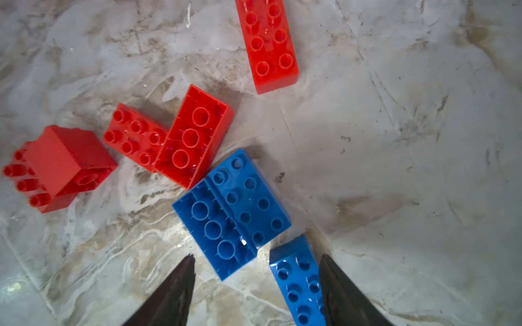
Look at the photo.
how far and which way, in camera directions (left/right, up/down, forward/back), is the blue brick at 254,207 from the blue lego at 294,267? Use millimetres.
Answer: Left by 29 mm, up by 40 mm and forward by 2 mm
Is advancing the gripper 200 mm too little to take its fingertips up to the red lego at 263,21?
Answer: No
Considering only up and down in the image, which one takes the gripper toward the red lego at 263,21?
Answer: Up
